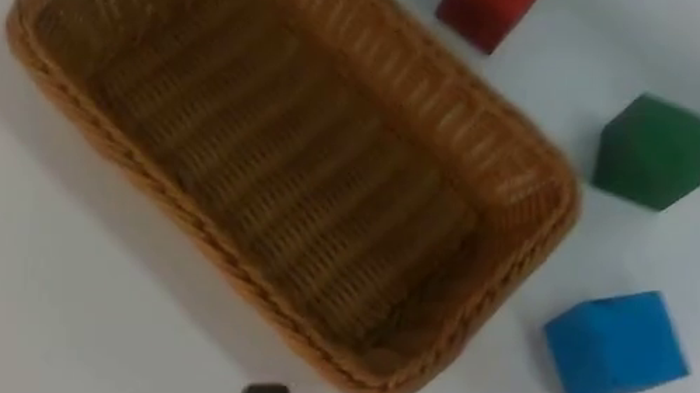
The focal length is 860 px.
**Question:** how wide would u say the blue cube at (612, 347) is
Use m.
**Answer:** 0.065 m

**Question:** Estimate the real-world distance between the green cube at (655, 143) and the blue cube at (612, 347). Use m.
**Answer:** 0.138 m

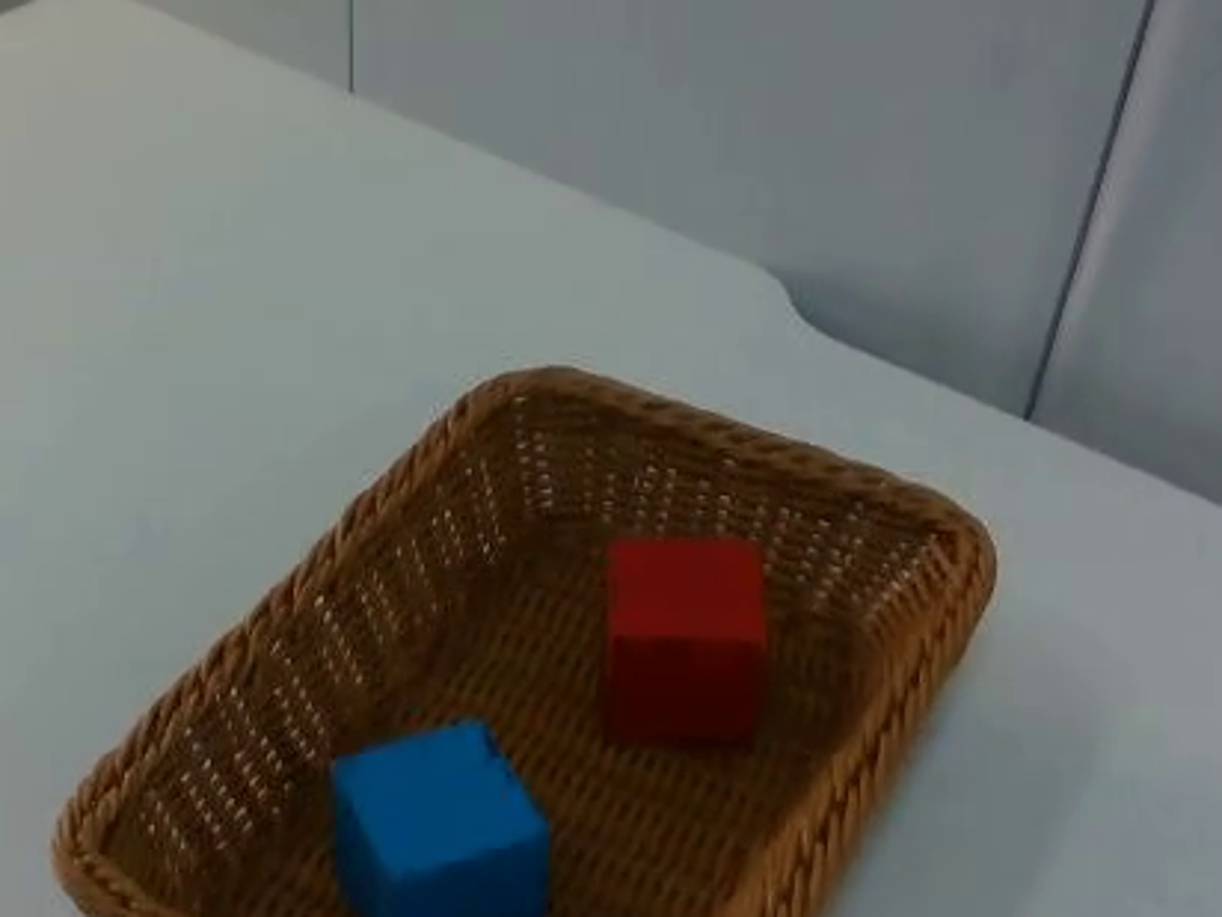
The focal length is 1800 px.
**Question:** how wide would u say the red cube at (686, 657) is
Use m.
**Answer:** 0.049 m

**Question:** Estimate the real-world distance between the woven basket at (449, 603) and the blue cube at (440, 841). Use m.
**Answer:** 0.155 m

